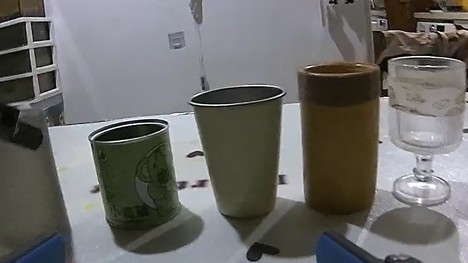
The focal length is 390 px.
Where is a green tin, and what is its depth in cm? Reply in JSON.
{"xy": [132, 153], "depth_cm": 33.0}
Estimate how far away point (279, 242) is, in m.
0.297
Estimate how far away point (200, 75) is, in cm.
137.8
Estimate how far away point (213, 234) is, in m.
0.325
